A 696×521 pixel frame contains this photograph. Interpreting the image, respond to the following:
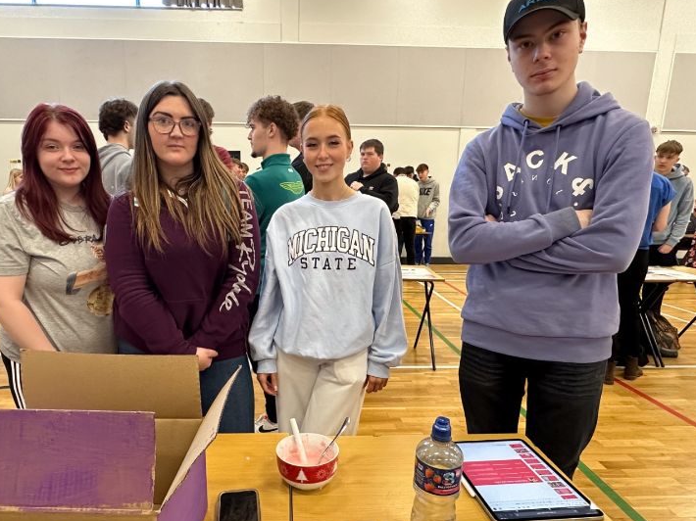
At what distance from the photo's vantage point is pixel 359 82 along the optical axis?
8342mm

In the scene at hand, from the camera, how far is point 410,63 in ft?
27.6

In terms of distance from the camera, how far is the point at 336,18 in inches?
320

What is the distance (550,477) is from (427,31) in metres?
8.58

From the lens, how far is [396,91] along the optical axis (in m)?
8.48

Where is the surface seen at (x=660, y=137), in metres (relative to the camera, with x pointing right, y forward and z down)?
(5.42, 8.94, -2.12)

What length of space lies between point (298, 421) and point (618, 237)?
114 cm

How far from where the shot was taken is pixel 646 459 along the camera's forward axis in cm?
261

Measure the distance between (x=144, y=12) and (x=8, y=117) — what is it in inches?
115

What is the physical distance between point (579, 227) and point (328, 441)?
807mm

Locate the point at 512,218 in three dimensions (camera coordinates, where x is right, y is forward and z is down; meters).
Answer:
(0.44, 1.35, -0.11)

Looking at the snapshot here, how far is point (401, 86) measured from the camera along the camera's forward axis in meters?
8.48

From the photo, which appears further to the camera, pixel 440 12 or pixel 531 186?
pixel 440 12

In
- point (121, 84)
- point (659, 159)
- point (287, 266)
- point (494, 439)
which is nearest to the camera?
point (494, 439)

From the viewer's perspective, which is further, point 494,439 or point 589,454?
point 589,454

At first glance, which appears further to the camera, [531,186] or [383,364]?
[383,364]

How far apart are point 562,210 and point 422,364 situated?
9.27ft

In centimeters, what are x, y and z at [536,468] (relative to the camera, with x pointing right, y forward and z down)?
(42, 108, 47)

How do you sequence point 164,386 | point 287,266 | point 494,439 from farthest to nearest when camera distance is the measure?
1. point 287,266
2. point 494,439
3. point 164,386

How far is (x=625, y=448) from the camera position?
2723 millimetres

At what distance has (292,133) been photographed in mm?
2311

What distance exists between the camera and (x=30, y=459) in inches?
22.2

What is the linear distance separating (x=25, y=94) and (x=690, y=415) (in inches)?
378
